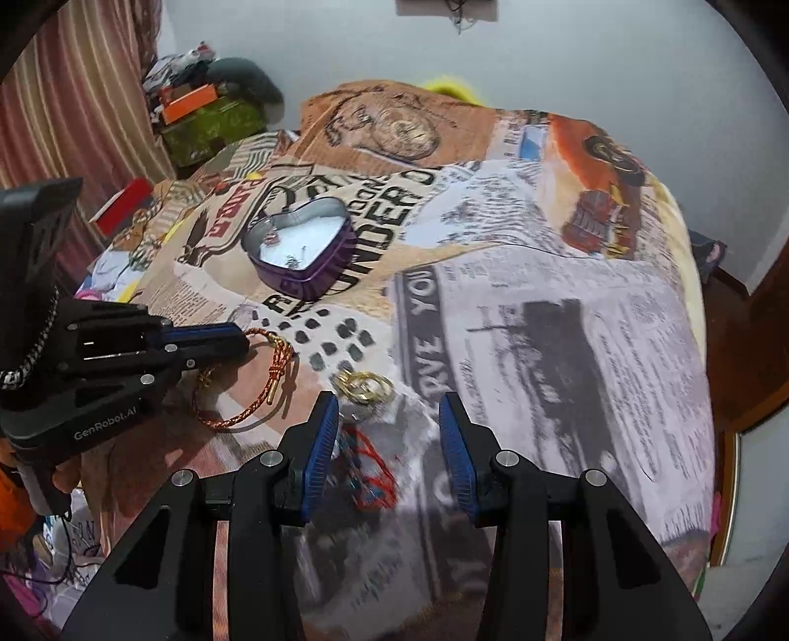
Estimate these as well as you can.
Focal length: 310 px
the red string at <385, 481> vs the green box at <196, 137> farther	the green box
